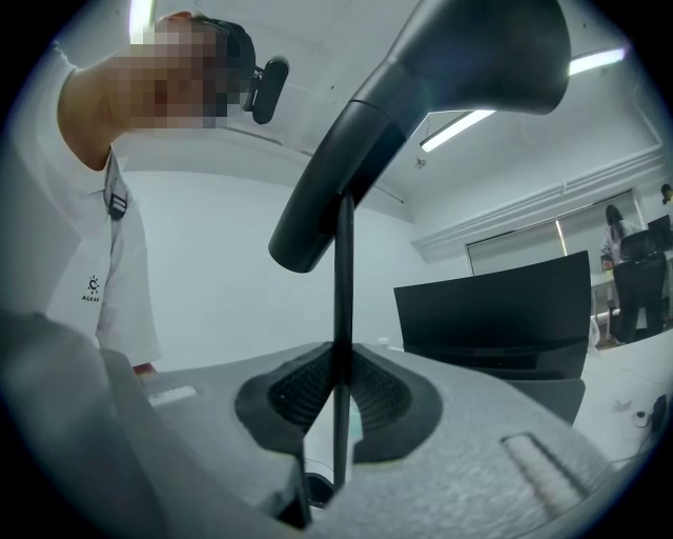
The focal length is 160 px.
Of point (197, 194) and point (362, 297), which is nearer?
point (197, 194)

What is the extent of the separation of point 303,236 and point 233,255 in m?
1.44

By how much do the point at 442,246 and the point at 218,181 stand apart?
3687mm

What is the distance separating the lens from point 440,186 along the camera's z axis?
2.67 m

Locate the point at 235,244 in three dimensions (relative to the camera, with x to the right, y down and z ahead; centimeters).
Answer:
(-92.0, -19.6, 126.9)

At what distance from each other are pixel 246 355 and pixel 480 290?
157.1cm

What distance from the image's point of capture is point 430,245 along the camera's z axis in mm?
2896

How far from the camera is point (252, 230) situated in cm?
137.8

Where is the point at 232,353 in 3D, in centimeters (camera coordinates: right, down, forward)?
(-87.4, 71.9, 108.5)

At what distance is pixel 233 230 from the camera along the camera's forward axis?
1.28m

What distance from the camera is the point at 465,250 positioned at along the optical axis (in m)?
2.51

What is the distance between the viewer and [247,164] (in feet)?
5.16

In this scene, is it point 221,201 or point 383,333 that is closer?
point 221,201

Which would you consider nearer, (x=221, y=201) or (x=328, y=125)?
(x=221, y=201)

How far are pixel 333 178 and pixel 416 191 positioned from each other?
3.80 meters

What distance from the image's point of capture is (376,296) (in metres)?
2.13

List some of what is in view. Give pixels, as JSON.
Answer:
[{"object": "shirt", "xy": [117, 254]}]

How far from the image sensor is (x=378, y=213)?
252.7cm
